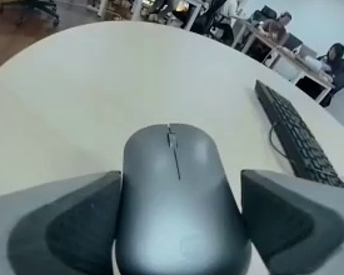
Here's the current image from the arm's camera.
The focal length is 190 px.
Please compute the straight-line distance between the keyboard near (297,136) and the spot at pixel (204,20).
approx 97.7 inches
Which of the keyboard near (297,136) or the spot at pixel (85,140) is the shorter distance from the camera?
Pretty sure it's the spot at pixel (85,140).
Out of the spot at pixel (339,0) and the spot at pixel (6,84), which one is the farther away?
The spot at pixel (339,0) is the farther one.
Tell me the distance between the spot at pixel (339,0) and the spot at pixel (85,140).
I'd say 173.7 inches.
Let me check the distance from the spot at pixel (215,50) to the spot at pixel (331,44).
That's roughly 140.0 inches.
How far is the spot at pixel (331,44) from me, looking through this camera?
Close to 96.3 inches.
